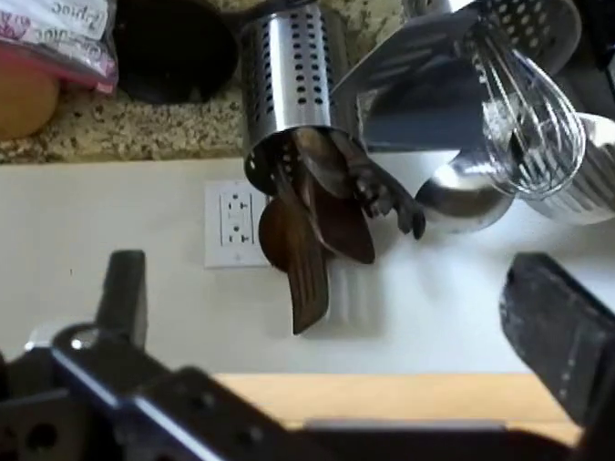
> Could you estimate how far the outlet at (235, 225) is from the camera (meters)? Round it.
0.70 meters
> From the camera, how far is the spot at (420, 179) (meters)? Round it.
0.64 meters
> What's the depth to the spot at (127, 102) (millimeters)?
763 millimeters
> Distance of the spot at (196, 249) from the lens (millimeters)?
688 millimeters
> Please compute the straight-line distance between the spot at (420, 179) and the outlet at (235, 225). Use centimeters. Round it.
19 centimeters
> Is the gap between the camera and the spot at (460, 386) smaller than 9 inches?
no
